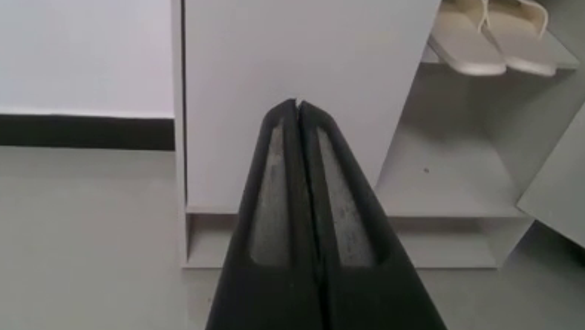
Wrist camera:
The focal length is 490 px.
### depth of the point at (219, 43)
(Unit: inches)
Roughly 19.6 in

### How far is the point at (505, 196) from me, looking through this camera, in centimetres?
Roughly 79.4 cm

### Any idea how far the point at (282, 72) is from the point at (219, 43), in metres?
Roughly 0.079 m

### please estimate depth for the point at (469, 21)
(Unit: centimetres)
Roughly 68.8 cm

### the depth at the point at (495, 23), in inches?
Roughly 27.7 in

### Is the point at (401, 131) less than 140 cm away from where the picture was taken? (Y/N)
Y

